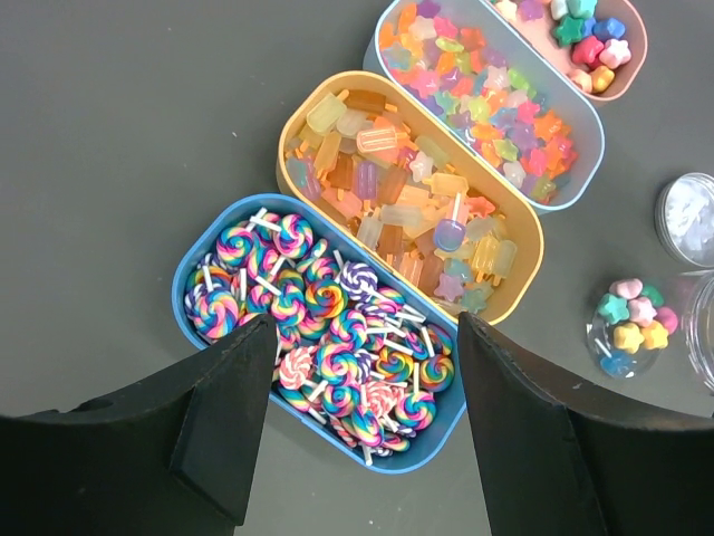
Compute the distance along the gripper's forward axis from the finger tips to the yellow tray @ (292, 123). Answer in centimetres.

The yellow tray @ (292, 123): 15.7 cm.

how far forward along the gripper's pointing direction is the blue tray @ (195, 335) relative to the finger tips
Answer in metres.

About 0.046 m, forward only.

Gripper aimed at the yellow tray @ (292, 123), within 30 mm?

no

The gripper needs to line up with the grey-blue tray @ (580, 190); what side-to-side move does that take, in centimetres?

Estimate: 15.6 cm right.

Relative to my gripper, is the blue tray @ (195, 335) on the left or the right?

Left, no doubt.

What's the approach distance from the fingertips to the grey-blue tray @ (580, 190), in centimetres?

That'd be 16.8 cm.

